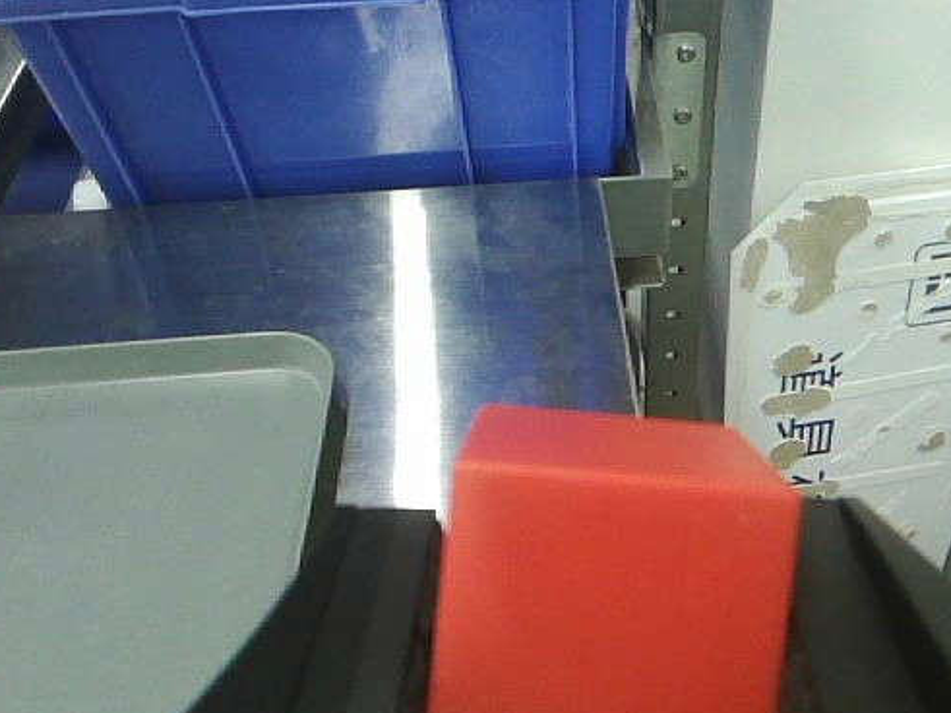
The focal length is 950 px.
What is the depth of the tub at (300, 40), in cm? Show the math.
Actual size ≈ 31.7 cm
Endpoints: (14, 40), (626, 40)
Size in pixels = 626 - 14 = 612 px
Distance = focal length · actual size / size in pixels = 950 · 31.7 / 612 = 49.2 cm
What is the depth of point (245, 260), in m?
0.533
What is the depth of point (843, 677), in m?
0.083
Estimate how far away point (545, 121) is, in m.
0.562
